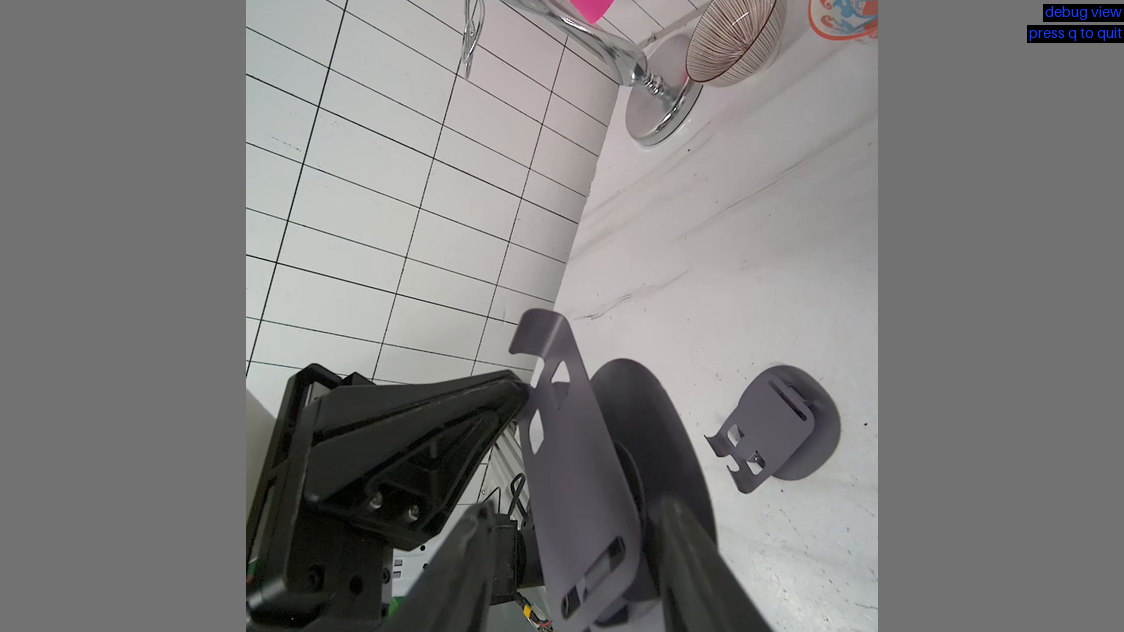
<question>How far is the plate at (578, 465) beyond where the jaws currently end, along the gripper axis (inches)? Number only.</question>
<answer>1.0</answer>
